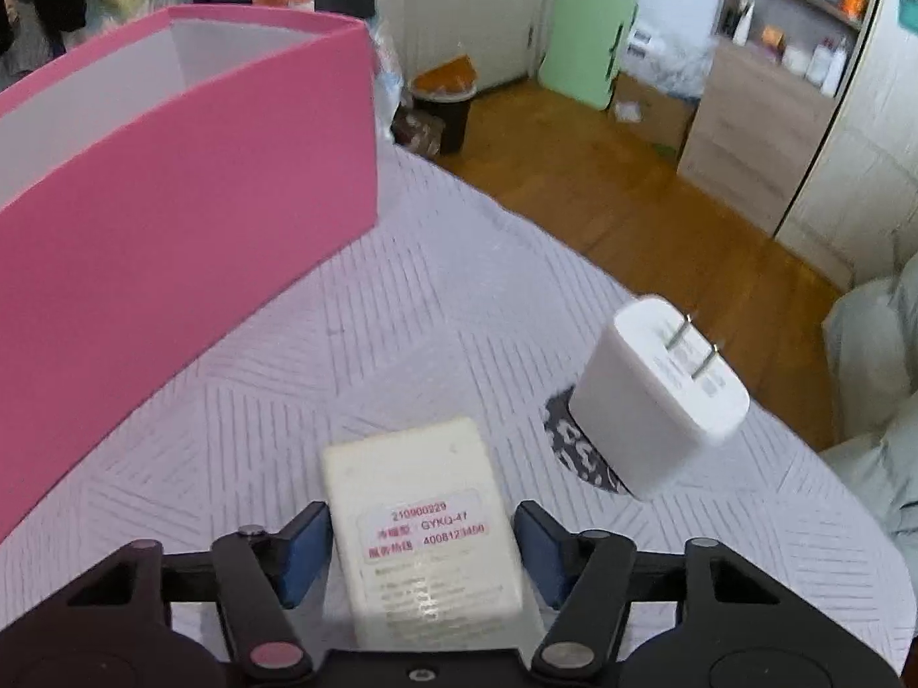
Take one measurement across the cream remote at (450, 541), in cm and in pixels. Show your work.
Physical span ≈ 4.2 cm
Edges: (342, 565), (510, 528)
Span in pixels = sqrt((510 - 342)^2 + (565 - 528)^2) = 172 px
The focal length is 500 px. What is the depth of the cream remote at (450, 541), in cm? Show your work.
Depth = focal length * physical span / span in pixels = 500 * 4.2 / 172 = 12.2 cm
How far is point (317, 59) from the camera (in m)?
0.147
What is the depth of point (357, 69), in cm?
16.4
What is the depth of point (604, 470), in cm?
17.9
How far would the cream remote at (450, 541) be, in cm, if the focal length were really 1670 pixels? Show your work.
Depth = focal length * physical span / span in pixels = 1670 * 4.2 / 172 = 40.8 cm
